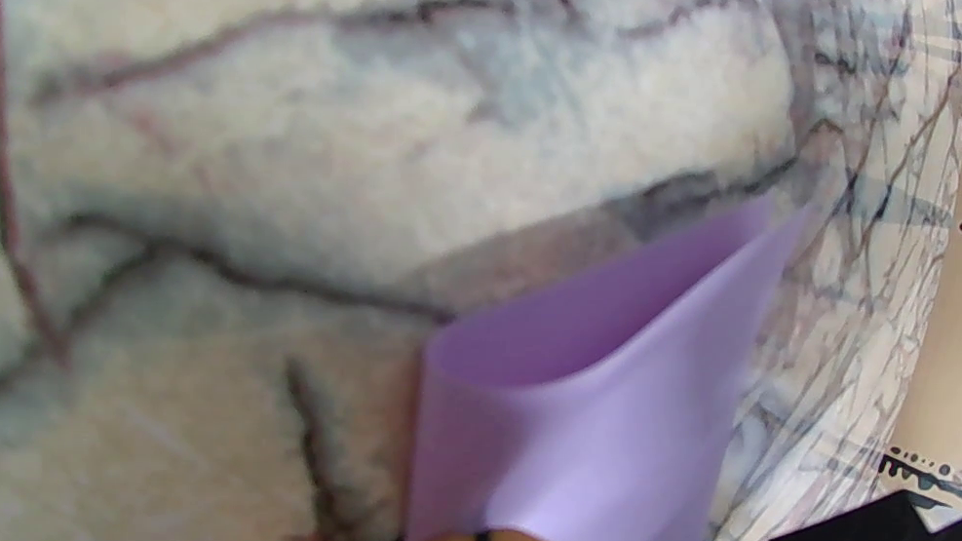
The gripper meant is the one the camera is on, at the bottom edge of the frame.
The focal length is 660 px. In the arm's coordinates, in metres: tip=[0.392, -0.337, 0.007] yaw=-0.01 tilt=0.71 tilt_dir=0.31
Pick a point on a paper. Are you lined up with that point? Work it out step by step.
Paper: at (577, 408)
Going straight down, the gripper lands at: (448, 532)
Error right in the image ≈ 0.023 m
Error up in the image ≈ 0.016 m
Image right, in the arm's axes = (cos(yaw), sin(yaw)) = (cos(-0.01), sin(-0.01)) = (1.000, -0.010)
Image up, in the arm's axes = (-sin(yaw), cos(yaw)) = (0.010, 1.000)
Move = error right × image right + error up × image up = 0.023 × (1.000, -0.010) + 0.016 × (0.010, 1.000) = (0.023, 0.016) m
Goal = tip + move = (0.392, -0.337) + (0.023, 0.016) = (0.415, -0.321) m
Length of the move = √(0.023² + 0.016²) = 0.028 m
Lined up (within 0.02 m)? 0.028 ≥ 0.02, so no
